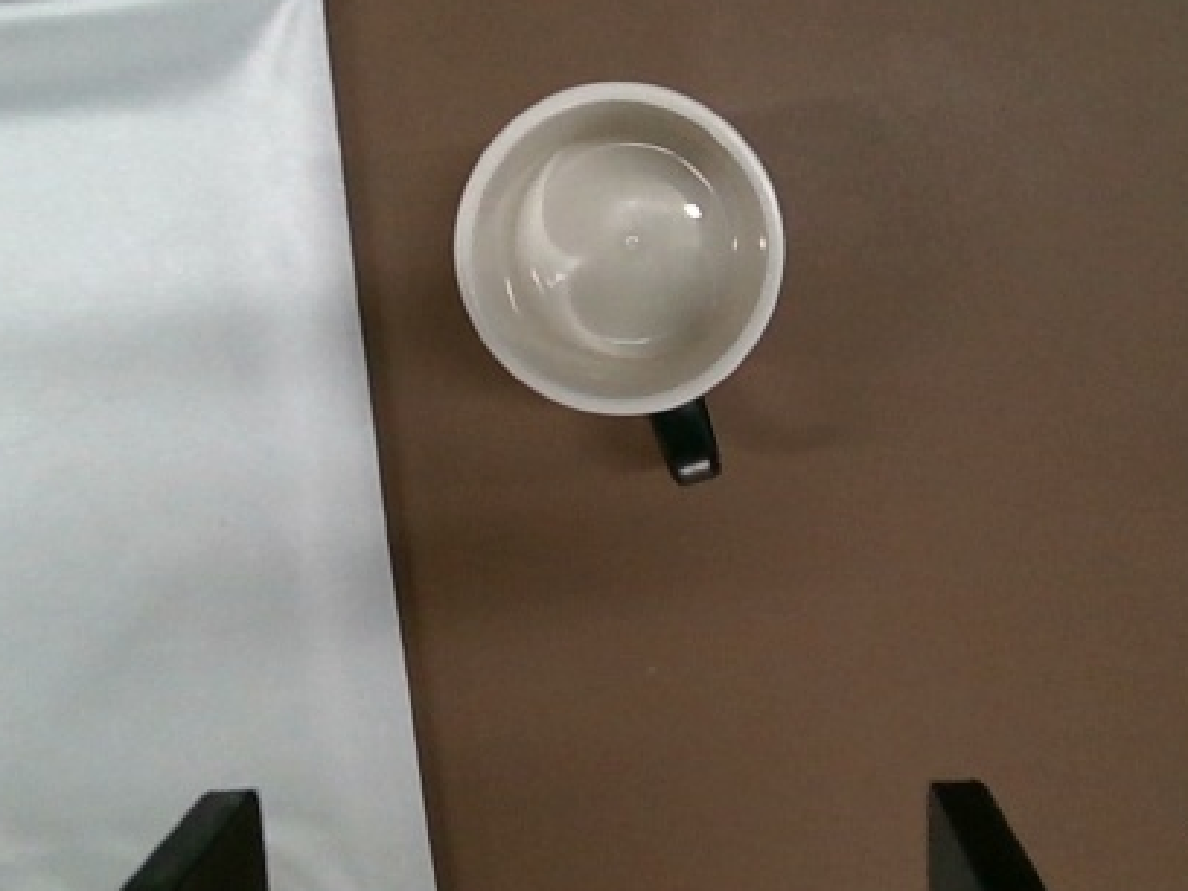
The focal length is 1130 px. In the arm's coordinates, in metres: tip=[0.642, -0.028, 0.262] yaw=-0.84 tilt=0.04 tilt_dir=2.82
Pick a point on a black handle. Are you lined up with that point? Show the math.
Black handle: at (682, 429)
Where the gripper would land: (660, 457)
Gap right in the image ≈ 0.010 m
Gap up in the image ≈ 0.017 m
Image right, in the arm's axes = (cos(yaw), sin(yaw)) = (cos(-0.84), sin(-0.84)) = (0.667, -0.745)
Image up, in the arm's axes = (-sin(yaw), cos(yaw)) = (0.745, 0.667)
Move = gap right × image right + gap up × image up = 0.010 × (0.667, -0.745) + 0.017 × (0.745, 0.667) = (0.019, 0.004) m
New position = tip + move = (0.642, -0.028) + (0.019, 0.004) = (0.661, -0.024) m
Distance to move = √(0.019² + 0.004²) = 0.019 m
Lined up (within 0.02 m)? 0.019 < 0.02, so yes
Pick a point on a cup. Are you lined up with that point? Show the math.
Cup: at (618, 228)
Where the gripper would land: (660, 457)
Gap right in the image ≈ -0.013 m
Gap up in the image ≈ 0.086 m
Image right, in the arm's axes = (cos(yaw), sin(yaw)) = (cos(-0.84), sin(-0.84)) = (0.667, -0.745)
Image up, in the arm's axes = (-sin(yaw), cos(yaw)) = (0.745, 0.667)
Move = gap right × image right + gap up × image up = -0.013 × (0.667, -0.745) + 0.086 × (0.745, 0.667) = (0.055, 0.067) m
New position = tip + move = (0.642, -0.028) + (0.055, 0.067) = (0.697, 0.039) m
Distance to move = √(0.055² + 0.067²) = 0.087 m
Lined up (within 0.02 m)? 0.087 ≥ 0.02, so no
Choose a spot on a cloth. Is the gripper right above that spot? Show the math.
Cloth: at (62, 545)
Where the gripper would land: (660, 457)
Gap right in the image ≈ -0.231 m
Gap up in the image ≈ -0.033 m
Image right, in the arm's axes = (cos(yaw), sin(yaw)) = (cos(-0.84), sin(-0.84)) = (0.667, -0.745)
Image up, in the arm's axes = (-sin(yaw), cos(yaw)) = (0.745, 0.667)
Move = gap right × image right + gap up × image up = -0.231 × (0.667, -0.745) + (-0.033) × (0.745, 0.667) = (-0.179, 0.150) m
New position = tip + move = (0.642, -0.028) + (-0.179, 0.150) = (0.463, 0.122) m
Distance to move = √((-0.179)² + 0.150²) = 0.234 m
Lined up (within 0.02 m)? 0.234 ≥ 0.02, so no
